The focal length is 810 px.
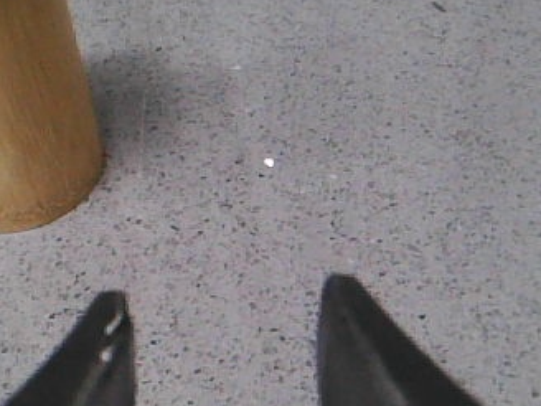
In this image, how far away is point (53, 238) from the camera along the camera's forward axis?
36.1cm

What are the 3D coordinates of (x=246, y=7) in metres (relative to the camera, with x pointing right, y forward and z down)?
(-0.014, 0.470, -0.115)

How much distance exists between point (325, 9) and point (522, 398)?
0.809ft

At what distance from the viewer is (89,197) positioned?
1.235 feet

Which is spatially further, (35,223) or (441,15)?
(441,15)

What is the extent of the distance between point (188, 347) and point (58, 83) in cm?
11.7

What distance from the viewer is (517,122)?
401 millimetres

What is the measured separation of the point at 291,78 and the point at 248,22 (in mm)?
56

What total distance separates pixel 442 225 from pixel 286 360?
3.71 inches

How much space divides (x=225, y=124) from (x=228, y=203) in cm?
5.2

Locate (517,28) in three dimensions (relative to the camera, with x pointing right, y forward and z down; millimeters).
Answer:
(134, 447, -95)

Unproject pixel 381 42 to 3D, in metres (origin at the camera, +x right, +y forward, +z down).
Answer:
(0.061, 0.444, -0.088)

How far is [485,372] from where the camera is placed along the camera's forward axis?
317mm

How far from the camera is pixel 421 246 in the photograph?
35.5cm

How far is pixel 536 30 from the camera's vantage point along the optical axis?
1.462ft

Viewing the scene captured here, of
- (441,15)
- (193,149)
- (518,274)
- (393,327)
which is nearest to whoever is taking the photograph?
(393,327)

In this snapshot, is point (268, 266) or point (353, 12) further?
point (353, 12)

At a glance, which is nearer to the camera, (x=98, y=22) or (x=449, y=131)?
(x=449, y=131)

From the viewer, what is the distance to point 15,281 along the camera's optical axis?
13.68 inches

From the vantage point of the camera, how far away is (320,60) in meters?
0.437

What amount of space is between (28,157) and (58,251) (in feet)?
0.159

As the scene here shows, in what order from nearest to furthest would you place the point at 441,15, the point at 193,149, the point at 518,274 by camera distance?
the point at 518,274 → the point at 193,149 → the point at 441,15

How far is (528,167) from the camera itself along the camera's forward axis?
15.04 inches
